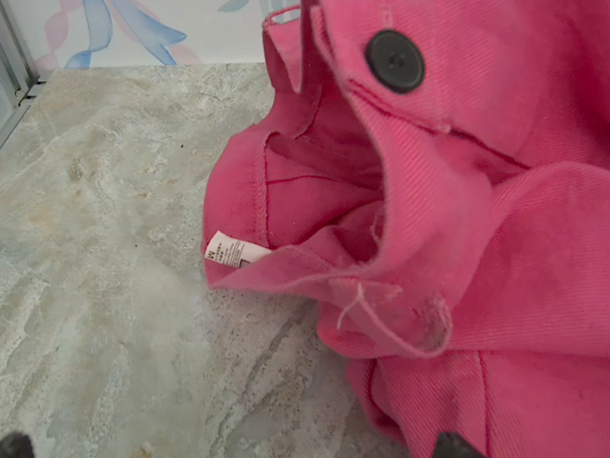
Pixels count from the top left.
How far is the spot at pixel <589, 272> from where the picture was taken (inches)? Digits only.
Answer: 6.9
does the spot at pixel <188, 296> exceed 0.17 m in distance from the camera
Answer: yes
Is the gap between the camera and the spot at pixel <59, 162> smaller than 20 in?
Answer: yes
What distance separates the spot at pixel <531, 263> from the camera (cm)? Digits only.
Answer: 18.0
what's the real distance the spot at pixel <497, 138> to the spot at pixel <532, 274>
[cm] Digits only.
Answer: 5.1
